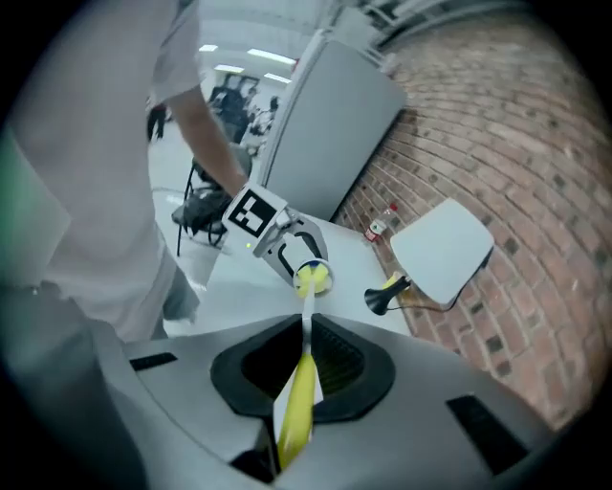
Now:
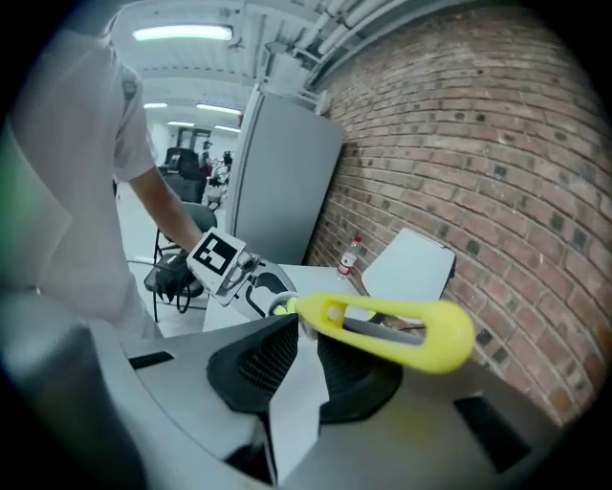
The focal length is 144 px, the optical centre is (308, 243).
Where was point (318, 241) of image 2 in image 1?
[350, 204]
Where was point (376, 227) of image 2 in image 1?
[416, 199]
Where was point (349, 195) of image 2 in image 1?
[395, 162]
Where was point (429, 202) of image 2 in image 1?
[479, 187]
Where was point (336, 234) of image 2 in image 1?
[370, 200]
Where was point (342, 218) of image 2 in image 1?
[382, 184]
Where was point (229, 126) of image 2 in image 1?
[280, 75]
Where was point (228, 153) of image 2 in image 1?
[275, 99]
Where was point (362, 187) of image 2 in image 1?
[412, 156]
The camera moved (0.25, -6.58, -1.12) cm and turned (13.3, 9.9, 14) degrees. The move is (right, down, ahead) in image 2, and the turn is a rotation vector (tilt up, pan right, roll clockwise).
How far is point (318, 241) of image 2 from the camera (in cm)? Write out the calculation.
In image 1: (350, 204)
Lens distortion: small
With the camera's turn undone = (350, 204) rotated by (-13.3, -9.9, -14) degrees = (317, 233)
Parallax in y = 233 - 241 = -8 px, too small to triangulate
Depth by eye ≈ 102.7 cm
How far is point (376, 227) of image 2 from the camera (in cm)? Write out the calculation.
In image 1: (416, 199)
Lens distortion: too large to triangulate
Depth by eye ≈ 60.1 cm
